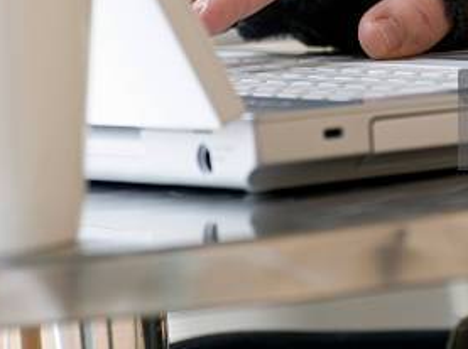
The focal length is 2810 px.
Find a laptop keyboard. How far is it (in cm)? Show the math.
Location: (331, 78)
Endpoints: (228, 73), (457, 81)
Span in the image = √((457 - 228)² + (81 - 73)²) = 229 px
Real span ≈ 9.6 cm
Depth = focal length · real span / span in the image = 2810 · 9.6 / 229 = 117.8 cm
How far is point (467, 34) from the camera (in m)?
1.311
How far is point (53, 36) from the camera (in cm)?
97.1
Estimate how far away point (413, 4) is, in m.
1.301
